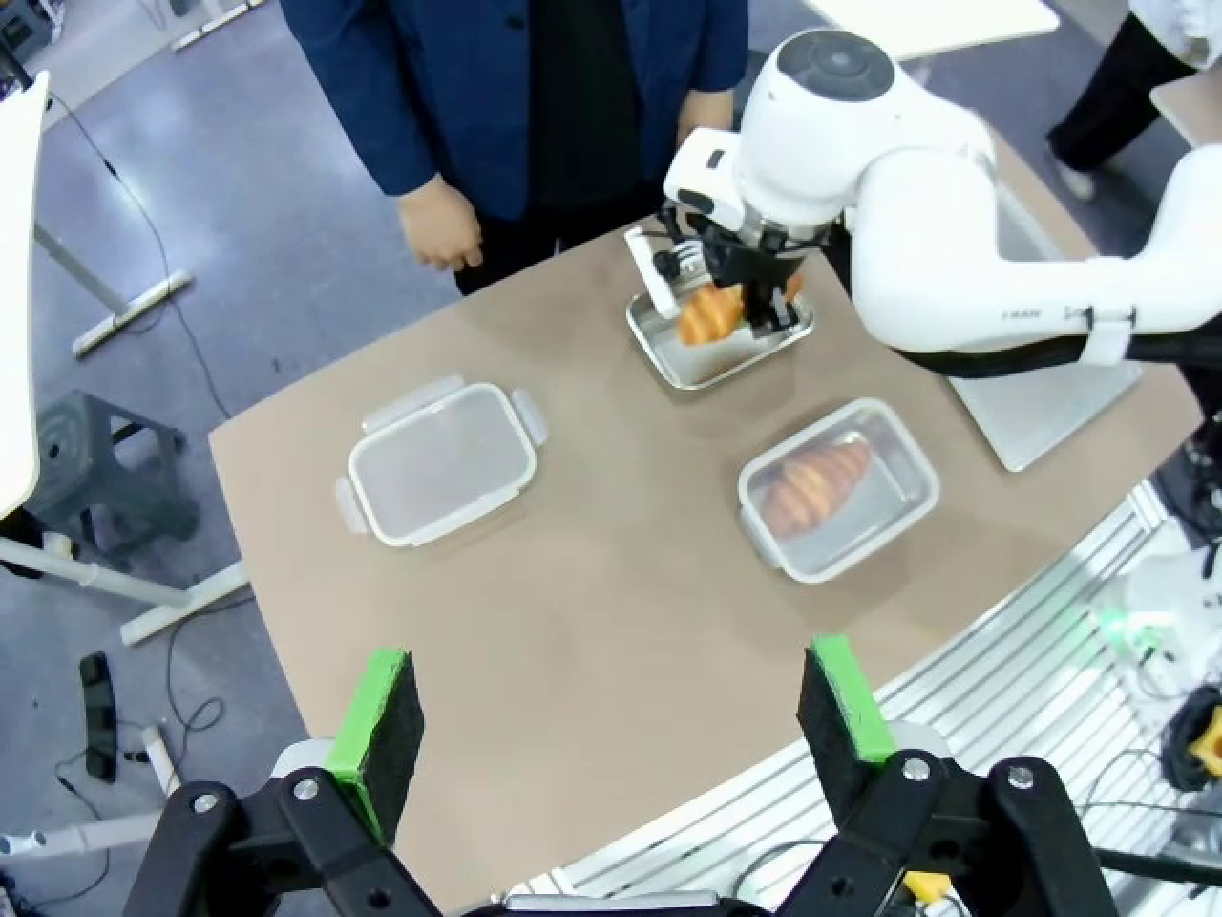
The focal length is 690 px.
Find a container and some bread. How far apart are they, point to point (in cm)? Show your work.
Container: at (898, 491), depth ≈ 69.5 cm
Bread: at (816, 482), depth ≈ 66.4 cm
Gap across the image ≈ 10.4 cm
Depth gap = 69.5 − 66.4 = 3.1 cm
Total distance = √(gap across the image² + depth gap²) = √(10.4² + 3.1²) = 10.9 cm
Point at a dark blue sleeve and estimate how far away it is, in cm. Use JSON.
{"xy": [350, 39], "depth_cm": 52.2}
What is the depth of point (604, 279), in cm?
78.7
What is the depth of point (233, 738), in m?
1.454
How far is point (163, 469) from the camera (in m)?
1.608
